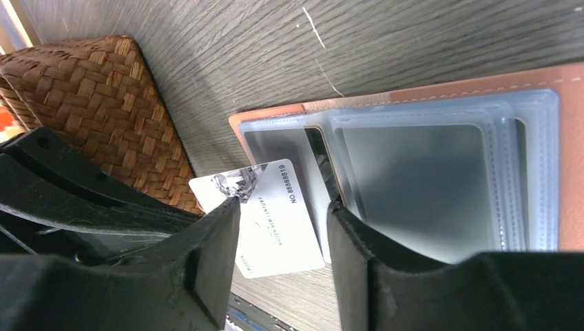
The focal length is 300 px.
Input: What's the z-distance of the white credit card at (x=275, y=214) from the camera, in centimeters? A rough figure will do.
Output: 16 centimeters
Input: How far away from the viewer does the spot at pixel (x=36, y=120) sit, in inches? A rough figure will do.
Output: 7 inches
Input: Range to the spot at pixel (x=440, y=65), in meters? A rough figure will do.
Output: 0.09 meters
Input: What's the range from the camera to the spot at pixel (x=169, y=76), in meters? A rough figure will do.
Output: 0.21 meters
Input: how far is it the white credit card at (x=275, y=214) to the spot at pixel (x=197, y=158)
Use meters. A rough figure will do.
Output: 0.12 meters
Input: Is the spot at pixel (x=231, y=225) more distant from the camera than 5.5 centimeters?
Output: yes
